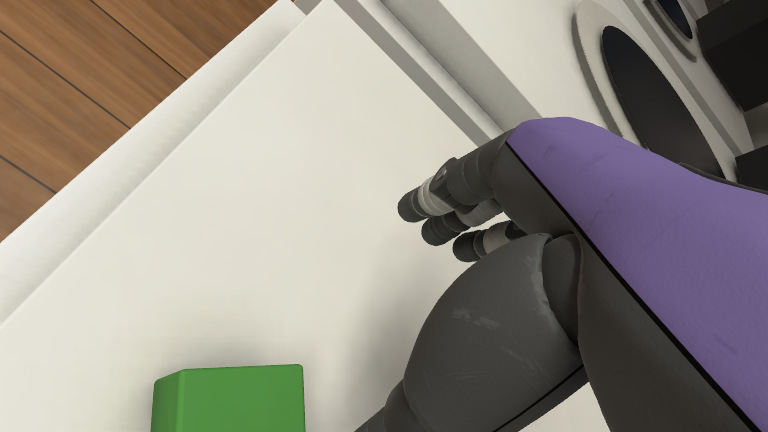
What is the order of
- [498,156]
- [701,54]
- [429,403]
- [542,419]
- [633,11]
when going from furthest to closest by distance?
[701,54] > [633,11] > [542,419] > [498,156] > [429,403]

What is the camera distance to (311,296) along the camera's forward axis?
0.816ft

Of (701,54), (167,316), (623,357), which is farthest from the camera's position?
(701,54)

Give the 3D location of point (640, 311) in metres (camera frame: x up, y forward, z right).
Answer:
(-0.013, 0.060, 0.034)

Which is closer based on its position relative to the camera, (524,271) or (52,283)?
(524,271)

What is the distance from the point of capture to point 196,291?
0.21m

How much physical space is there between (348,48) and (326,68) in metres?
0.04

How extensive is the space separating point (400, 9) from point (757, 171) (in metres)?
1.05

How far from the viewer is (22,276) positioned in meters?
0.21

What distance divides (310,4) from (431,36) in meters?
0.14

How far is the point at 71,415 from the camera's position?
0.548 ft

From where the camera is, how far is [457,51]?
506 millimetres

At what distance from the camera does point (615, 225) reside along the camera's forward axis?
0.07 metres

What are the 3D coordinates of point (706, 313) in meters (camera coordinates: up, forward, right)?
(-0.012, 0.054, 0.038)

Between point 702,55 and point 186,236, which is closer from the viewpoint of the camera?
point 186,236

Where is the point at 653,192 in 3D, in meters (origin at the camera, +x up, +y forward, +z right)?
(0.004, 0.072, 0.042)

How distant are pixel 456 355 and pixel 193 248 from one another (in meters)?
0.17

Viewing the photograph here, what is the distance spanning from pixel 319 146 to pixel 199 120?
83 mm

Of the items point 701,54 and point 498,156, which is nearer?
point 498,156

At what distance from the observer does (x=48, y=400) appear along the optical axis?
0.17 m

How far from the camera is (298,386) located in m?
0.19

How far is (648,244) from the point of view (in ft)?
0.21

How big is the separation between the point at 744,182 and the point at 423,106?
108.1 centimetres
